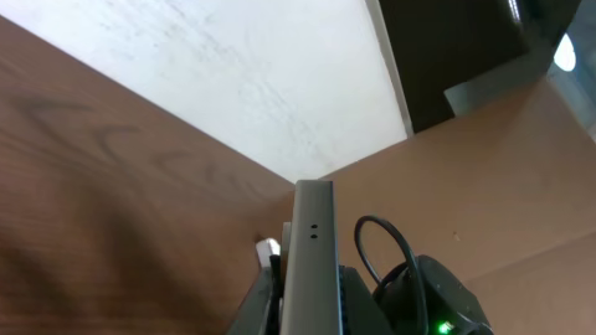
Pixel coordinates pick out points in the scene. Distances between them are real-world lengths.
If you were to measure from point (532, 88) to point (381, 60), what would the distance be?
555 mm

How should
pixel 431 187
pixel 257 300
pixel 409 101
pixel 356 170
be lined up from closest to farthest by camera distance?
pixel 257 300 → pixel 409 101 → pixel 431 187 → pixel 356 170

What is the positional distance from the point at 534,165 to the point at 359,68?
57.5 cm

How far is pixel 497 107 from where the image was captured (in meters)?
1.073

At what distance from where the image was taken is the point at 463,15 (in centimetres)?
72.3

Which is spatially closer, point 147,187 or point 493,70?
point 147,187

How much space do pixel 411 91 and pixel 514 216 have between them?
417mm

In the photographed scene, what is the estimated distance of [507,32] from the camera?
82.9 cm

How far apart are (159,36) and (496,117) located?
0.904 meters

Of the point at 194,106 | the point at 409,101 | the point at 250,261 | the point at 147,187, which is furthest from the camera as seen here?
the point at 409,101

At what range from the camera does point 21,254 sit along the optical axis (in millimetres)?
341

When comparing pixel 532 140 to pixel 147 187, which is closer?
pixel 147 187

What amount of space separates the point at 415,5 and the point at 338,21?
0.143m

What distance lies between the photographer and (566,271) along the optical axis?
0.916 m

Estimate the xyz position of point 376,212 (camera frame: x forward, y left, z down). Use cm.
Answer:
(112.6, -22.1, 12.6)

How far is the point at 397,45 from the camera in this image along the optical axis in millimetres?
738

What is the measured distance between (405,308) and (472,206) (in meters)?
0.863

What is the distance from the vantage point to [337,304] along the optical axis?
0.245 feet

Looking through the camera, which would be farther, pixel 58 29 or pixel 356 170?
pixel 356 170

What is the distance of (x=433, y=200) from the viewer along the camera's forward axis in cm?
107.4

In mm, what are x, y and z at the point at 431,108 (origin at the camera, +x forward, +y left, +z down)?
(1042, -353, -156)

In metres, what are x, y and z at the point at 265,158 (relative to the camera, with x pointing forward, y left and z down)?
(0.976, 0.077, -0.023)

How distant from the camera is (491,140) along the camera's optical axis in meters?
1.056
